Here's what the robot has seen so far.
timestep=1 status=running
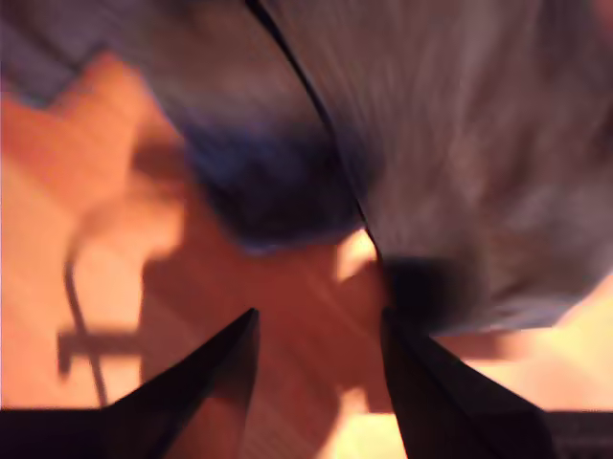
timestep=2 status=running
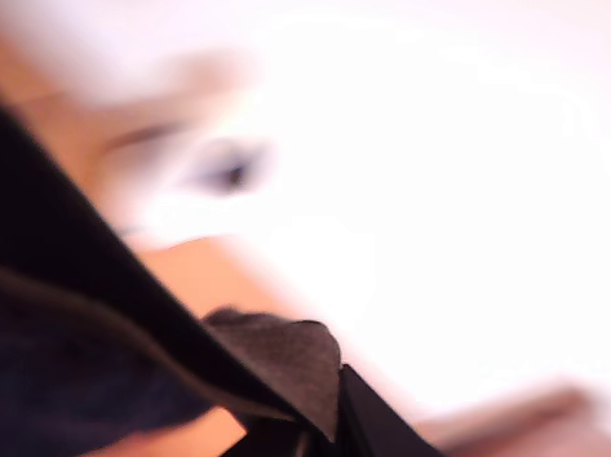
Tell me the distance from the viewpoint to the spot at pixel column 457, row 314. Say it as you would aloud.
twenty-one inches
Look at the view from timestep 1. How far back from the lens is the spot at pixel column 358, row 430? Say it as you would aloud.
seven inches
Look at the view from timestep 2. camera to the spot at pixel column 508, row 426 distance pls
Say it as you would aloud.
twenty-three inches
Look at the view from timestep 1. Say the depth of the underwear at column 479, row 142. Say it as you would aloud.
seven inches
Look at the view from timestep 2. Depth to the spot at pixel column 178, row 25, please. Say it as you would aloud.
eighteen inches
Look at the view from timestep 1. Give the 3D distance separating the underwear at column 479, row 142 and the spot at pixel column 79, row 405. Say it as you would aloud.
eight inches
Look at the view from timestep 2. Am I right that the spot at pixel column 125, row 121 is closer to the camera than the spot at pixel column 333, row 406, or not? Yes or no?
no
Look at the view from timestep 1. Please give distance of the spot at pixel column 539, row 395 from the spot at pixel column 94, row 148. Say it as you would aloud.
eight inches
